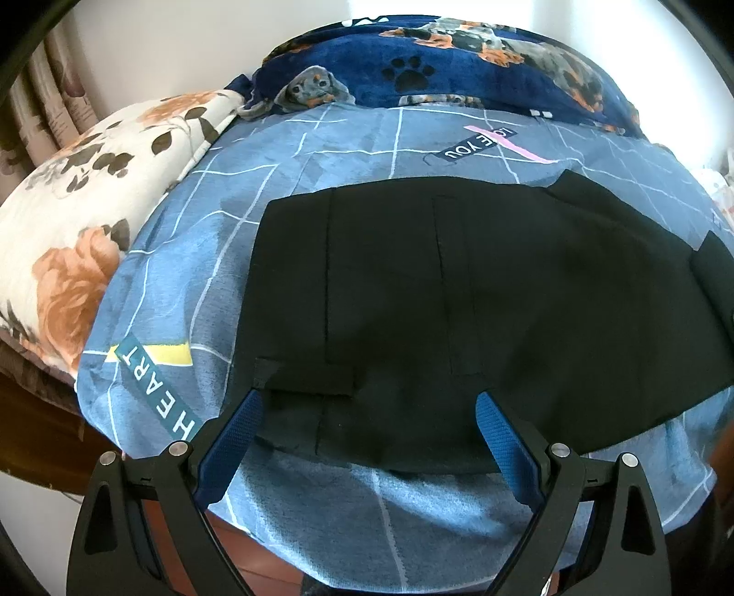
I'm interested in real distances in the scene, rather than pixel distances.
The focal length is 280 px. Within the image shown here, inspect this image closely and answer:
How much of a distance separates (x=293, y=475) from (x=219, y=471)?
0.07 metres

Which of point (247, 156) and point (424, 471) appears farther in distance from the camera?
point (247, 156)

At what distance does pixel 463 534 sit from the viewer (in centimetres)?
10.3

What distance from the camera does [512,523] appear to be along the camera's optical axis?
98 millimetres

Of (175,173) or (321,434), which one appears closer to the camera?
(321,434)

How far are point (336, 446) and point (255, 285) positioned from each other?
0.309 ft

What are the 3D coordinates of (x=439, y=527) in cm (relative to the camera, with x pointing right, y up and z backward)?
(3.6, -10.9, -10.7)

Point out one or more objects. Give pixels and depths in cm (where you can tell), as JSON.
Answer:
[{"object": "navy dog-print blanket", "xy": [459, 69]}, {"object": "floral pillow", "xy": [87, 220]}, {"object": "blue checked bedsheet", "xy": [193, 284], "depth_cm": 17.9}]

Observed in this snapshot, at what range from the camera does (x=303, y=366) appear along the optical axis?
130 mm

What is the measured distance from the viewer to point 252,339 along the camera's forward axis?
0.14 meters

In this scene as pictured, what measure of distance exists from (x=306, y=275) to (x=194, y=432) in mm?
126

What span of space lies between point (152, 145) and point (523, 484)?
55.9 cm

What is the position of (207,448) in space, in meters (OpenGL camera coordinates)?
(-0.049, -0.042, -0.068)

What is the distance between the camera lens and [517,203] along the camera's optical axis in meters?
0.17

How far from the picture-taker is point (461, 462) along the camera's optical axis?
0.365ft

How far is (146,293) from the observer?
21.7 centimetres

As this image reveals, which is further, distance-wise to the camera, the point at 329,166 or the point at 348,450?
the point at 329,166

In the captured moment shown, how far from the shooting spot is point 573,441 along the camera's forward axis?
0.11 m
